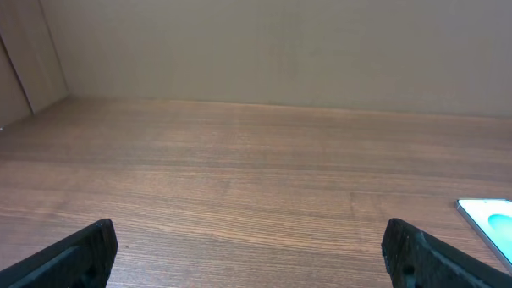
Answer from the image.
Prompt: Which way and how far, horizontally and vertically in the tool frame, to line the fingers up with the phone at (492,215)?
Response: 28.9 centimetres right; 15.6 centimetres down.

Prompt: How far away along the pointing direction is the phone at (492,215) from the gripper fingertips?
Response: 18.0 centimetres.

